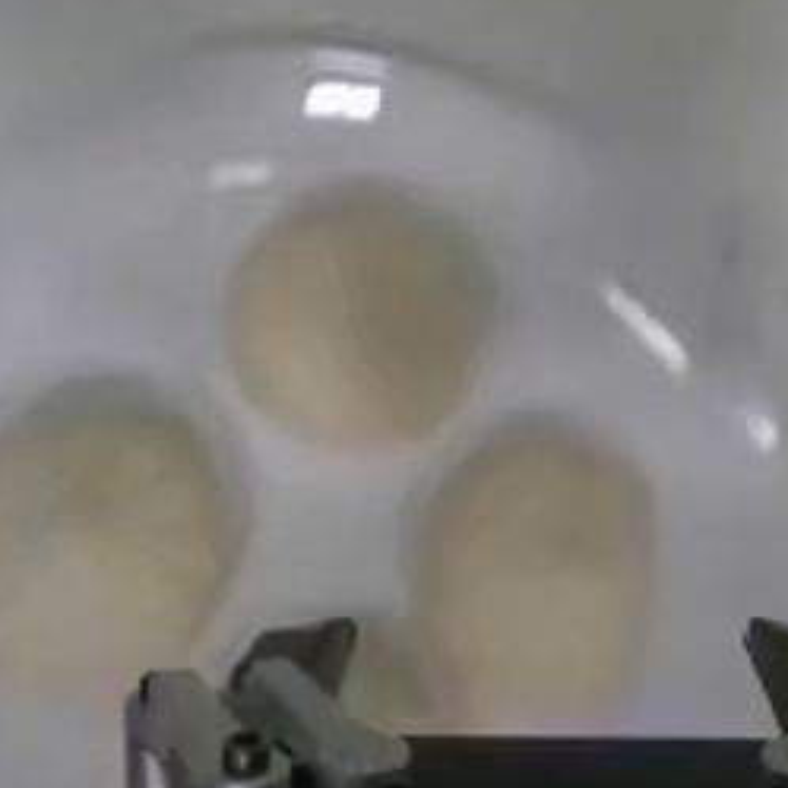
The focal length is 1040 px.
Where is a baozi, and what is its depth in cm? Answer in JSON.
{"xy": [362, 314], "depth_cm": 32.8}
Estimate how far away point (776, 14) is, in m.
0.384
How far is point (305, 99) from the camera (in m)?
0.319
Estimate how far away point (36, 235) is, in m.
0.298
